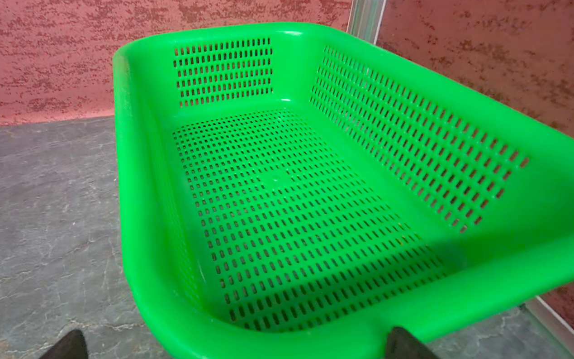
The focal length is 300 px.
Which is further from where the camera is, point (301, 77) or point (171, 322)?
point (301, 77)

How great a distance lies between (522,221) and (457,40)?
209 mm

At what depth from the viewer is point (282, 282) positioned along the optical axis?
222 mm

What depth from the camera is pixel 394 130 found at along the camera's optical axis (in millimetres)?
315

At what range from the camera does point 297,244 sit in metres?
0.250

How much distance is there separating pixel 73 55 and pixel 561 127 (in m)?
0.515

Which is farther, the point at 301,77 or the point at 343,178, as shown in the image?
the point at 301,77

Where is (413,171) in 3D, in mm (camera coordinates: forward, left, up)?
(300, -109, 7)

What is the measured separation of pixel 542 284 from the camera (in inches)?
5.47

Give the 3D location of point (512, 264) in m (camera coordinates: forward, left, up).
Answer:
(0.143, -0.089, -0.032)

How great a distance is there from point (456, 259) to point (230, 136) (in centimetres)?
24.3

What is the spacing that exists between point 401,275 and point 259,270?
0.344ft

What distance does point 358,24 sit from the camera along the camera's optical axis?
0.470m

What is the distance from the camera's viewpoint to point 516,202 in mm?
233

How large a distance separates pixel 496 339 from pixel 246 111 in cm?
32.1

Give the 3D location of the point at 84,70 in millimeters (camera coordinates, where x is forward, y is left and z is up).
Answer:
(374, 279, 141)

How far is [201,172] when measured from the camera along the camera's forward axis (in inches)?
11.99

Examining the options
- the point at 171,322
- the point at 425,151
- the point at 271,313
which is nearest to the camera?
the point at 171,322

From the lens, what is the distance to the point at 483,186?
0.252 m

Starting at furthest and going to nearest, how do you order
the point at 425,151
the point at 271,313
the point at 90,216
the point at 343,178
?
the point at 343,178
the point at 425,151
the point at 90,216
the point at 271,313

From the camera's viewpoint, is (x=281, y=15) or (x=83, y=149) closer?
(x=83, y=149)

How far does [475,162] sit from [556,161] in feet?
0.155

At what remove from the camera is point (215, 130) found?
0.369m
